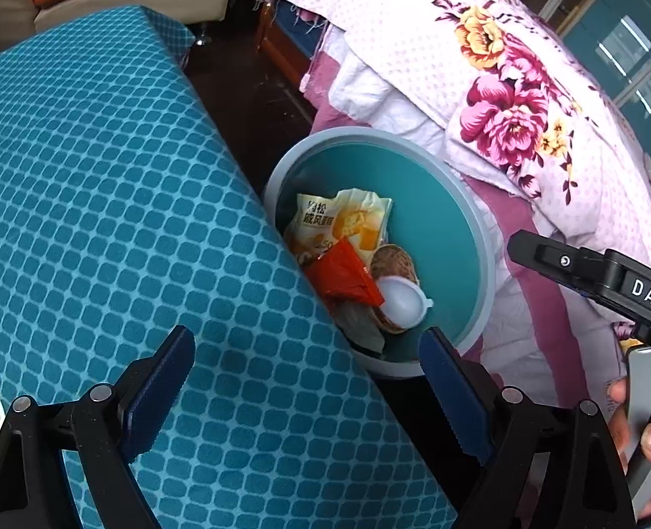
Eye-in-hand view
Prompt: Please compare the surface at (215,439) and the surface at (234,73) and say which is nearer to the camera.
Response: The surface at (215,439) is nearer.

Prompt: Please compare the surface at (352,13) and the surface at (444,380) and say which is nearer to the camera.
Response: The surface at (444,380) is nearer.

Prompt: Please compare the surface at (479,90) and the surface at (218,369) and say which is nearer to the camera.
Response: The surface at (218,369) is nearer.

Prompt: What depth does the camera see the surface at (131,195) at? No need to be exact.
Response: 14 cm from the camera.

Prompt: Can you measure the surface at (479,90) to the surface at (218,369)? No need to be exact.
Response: It's about 36 cm.

